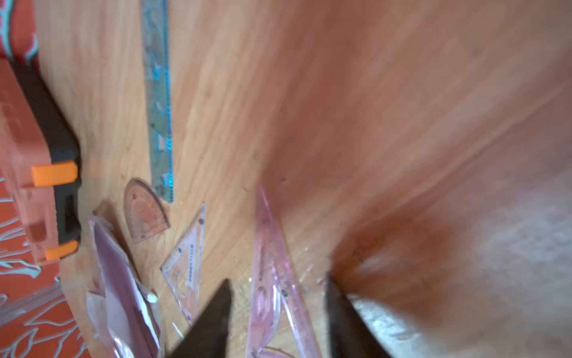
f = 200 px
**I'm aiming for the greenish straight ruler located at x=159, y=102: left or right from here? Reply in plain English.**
To grasp the greenish straight ruler located at x=159, y=102, the jaws have to slide left.

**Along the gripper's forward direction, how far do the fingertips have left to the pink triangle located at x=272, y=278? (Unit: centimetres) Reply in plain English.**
The forward distance from the fingertips along the approach axis to the pink triangle located at x=272, y=278 is 1.8 cm.

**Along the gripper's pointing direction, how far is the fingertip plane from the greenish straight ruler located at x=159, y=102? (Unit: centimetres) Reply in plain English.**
The greenish straight ruler located at x=159, y=102 lies ahead of the gripper tips, along the gripper axis, by 9.0 cm.

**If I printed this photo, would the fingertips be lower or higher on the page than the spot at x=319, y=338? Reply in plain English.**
In the photo, the fingertips appear higher than the spot at x=319, y=338.

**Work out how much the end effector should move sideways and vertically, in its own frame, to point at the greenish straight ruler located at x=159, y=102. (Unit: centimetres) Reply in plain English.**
To line the gripper up with the greenish straight ruler located at x=159, y=102 in its own frame, it should move 8.9 cm left and 6.6 cm up.

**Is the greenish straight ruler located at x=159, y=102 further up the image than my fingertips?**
Yes.

